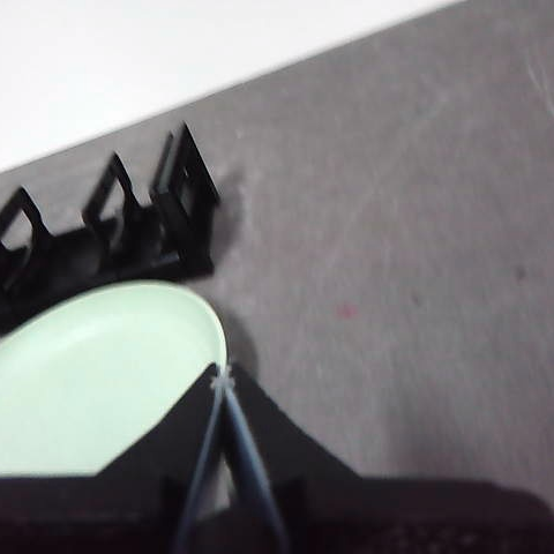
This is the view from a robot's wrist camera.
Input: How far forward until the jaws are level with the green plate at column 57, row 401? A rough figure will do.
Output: 0.16 m in the pointing direction.
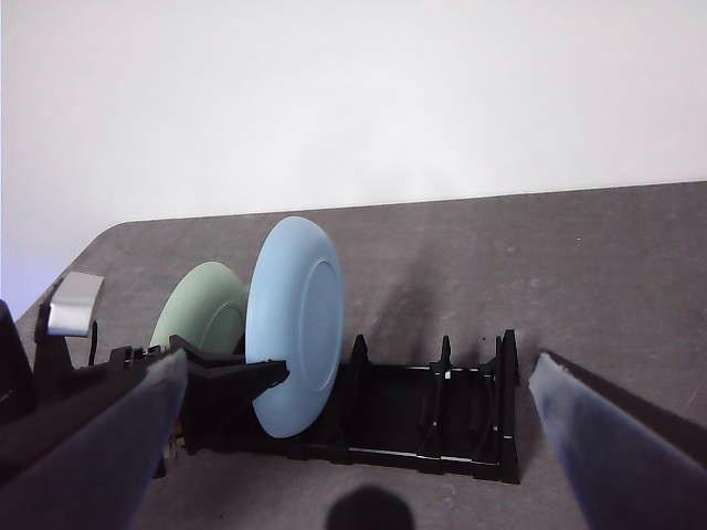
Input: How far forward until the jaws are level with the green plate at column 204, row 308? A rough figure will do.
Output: 0.32 m in the pointing direction.
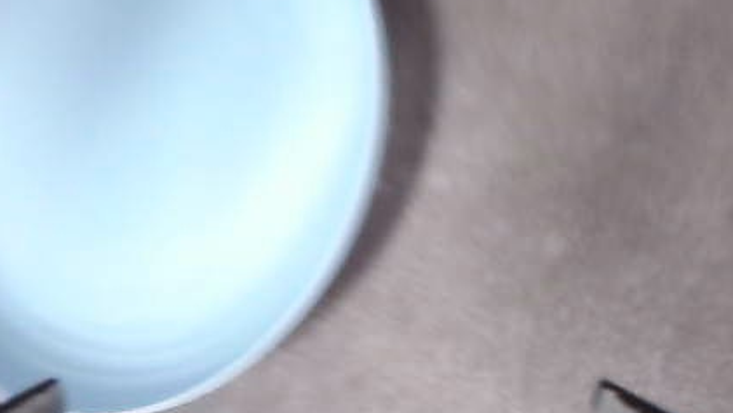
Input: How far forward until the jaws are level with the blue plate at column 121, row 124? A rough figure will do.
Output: 0.17 m in the pointing direction.
